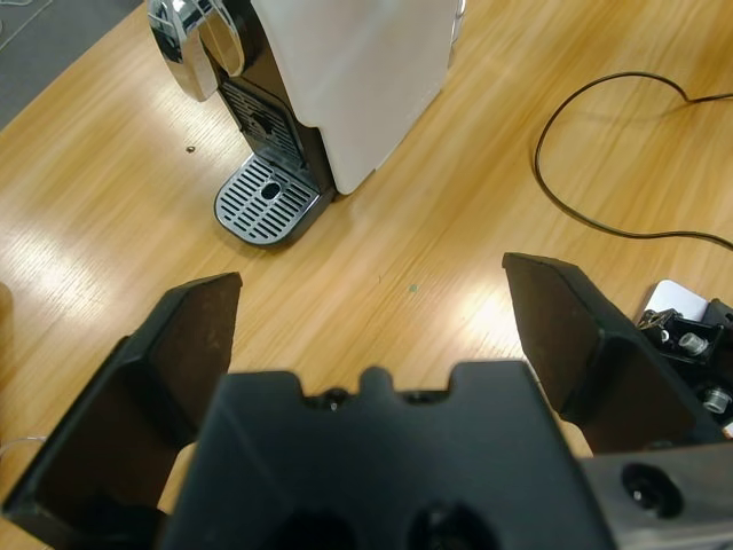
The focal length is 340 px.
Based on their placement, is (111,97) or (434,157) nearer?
(434,157)

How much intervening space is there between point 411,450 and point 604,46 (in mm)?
506

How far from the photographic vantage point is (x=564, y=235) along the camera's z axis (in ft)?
1.022

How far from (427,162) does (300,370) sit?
23.7 cm

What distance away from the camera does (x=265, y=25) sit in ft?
0.546

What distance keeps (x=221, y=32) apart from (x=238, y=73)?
25mm

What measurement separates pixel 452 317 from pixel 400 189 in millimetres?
137

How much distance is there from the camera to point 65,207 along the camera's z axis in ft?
1.162

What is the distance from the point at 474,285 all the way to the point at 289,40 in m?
0.223

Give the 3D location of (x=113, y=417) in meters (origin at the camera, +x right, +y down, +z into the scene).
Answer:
(-0.052, 0.024, 0.068)

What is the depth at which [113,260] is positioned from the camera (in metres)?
0.333

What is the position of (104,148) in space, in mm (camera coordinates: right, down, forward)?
(-299, -165, 373)

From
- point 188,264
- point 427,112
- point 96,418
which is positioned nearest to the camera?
point 96,418

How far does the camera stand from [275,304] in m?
0.310

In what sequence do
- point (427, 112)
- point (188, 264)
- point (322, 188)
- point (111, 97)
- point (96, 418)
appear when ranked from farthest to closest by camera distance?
point (111, 97) → point (427, 112) → point (188, 264) → point (322, 188) → point (96, 418)

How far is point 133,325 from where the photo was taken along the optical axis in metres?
0.312

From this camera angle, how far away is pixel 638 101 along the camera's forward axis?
34.6 centimetres

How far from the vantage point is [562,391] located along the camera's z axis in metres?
0.088

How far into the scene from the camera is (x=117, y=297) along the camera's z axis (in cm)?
32.1

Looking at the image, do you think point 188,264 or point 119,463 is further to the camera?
point 188,264

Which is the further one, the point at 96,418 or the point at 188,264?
the point at 188,264

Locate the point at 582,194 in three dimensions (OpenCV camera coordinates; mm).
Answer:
(197, -98, 322)

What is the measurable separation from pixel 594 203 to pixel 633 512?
34.5cm
